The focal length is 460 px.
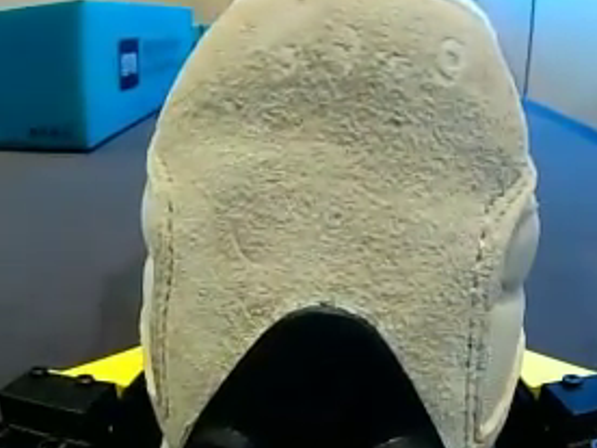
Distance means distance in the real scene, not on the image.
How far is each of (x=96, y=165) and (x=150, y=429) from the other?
0.32m

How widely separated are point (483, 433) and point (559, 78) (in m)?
2.31

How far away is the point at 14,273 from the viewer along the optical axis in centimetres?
20.0

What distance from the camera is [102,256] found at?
226 mm

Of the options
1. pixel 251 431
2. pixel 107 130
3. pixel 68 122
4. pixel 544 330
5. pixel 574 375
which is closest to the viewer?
pixel 251 431

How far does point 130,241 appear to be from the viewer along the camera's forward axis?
0.800ft

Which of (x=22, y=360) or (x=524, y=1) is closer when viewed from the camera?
(x=22, y=360)

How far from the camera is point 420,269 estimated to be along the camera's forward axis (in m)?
0.06

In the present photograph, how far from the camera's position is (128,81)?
46.3cm

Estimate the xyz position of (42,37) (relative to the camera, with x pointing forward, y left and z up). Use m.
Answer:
(0.344, 0.238, 0.160)

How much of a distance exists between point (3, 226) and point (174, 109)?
252 mm

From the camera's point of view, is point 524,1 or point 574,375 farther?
point 524,1

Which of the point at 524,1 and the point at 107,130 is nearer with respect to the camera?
the point at 107,130

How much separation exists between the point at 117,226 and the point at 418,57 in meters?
0.24

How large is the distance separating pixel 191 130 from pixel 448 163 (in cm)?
3.5

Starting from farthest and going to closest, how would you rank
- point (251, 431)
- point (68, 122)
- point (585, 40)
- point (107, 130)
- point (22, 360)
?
point (585, 40) → point (107, 130) → point (68, 122) → point (22, 360) → point (251, 431)

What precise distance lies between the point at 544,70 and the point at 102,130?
2.12m

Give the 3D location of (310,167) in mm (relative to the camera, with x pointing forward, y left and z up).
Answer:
(58, -2, 7)

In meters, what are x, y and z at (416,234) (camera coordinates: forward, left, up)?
(0.058, -0.015, -0.002)

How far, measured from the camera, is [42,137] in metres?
0.39

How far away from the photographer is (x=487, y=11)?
1854 mm

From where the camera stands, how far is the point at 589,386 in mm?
69

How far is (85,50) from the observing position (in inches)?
14.15
